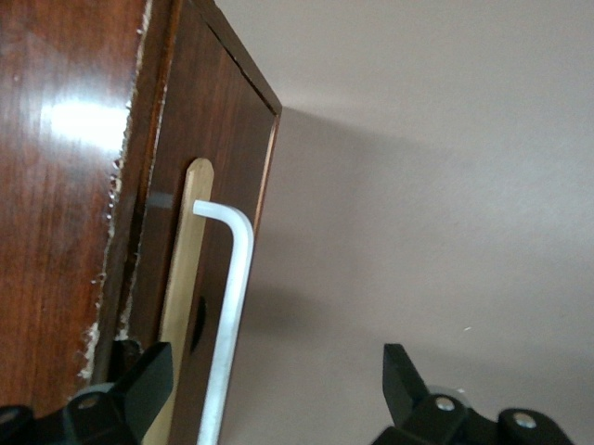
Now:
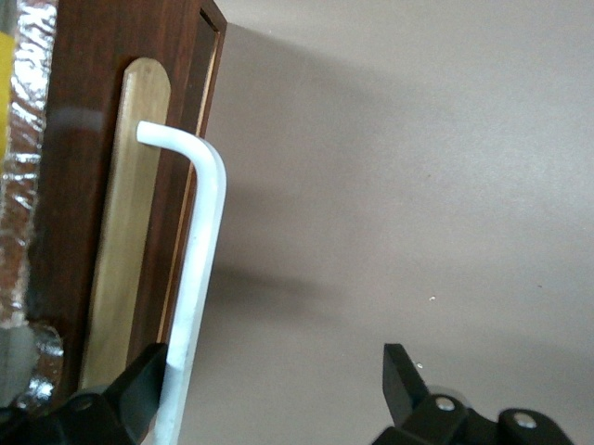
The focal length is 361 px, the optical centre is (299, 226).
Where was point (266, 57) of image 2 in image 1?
[315, 131]
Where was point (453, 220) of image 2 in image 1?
[480, 259]
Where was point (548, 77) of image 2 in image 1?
[550, 139]
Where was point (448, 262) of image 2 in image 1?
[479, 296]
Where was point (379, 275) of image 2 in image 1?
[418, 310]
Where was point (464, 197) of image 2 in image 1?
[488, 240]
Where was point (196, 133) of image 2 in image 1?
[259, 195]
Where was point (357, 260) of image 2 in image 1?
[399, 297]
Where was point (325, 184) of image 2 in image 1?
[368, 233]
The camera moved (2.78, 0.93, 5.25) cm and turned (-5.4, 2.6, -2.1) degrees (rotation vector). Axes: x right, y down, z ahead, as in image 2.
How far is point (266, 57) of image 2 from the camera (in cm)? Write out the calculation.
Same point in image 1: (315, 131)
Lens distortion: small
With the camera's turn undone = (315, 131) rotated by (5.4, -2.6, 2.1) degrees = (303, 94)
Shift in x = 303 − 266 = 37 px
Pixels from centre = 303 − 299 = 4 px
Depth = (focal length × move right − pixels from centre × move ahead) ÷ shift = (361 × 2.78 − 4 × 5.25) ÷ 37 = (1003.58 − 21) ÷ 37 = 982.58 ÷ 37 = 26.6 cm
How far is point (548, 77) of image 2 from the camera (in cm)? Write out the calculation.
Same point in image 1: (550, 139)
Lens distortion: small
With the camera's turn undone = (550, 139) rotated by (5.4, -2.6, 2.1) degrees = (536, 114)
Shift in y = 114 − 77 = 37 px
Pixels from centre = 114 − 226 = -112 px
Depth = (focal length × move down − pixels from centre × move ahead) ÷ shift = (361 × 0.93 − (-112) × 5.25) ÷ 37 = (335.73 − (-588)) ÷ 37 = 923.73 ÷ 37 = 25.0 cm
